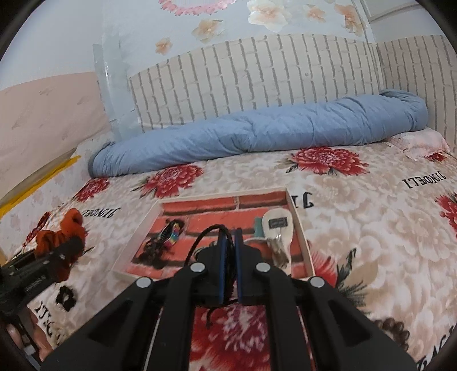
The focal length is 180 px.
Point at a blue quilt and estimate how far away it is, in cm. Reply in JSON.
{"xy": [359, 120], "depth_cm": 56.2}
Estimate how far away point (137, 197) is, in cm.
57.4
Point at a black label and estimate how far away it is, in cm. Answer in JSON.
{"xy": [280, 222], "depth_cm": 28.8}
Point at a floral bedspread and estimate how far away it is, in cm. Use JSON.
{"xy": [378, 213], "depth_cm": 26.8}
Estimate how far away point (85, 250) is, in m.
0.341
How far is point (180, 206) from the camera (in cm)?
44.4
